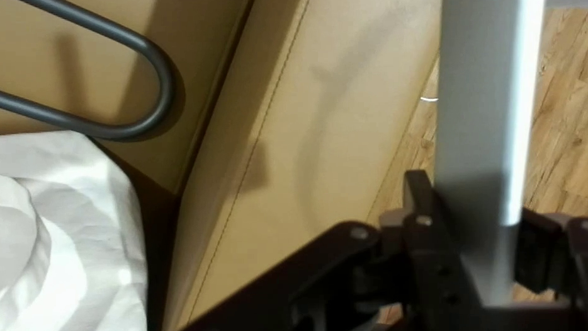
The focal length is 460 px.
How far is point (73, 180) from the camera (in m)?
0.431
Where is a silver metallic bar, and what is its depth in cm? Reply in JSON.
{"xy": [491, 11], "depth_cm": 12.3}
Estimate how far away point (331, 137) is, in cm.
30.0
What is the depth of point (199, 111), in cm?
49.9
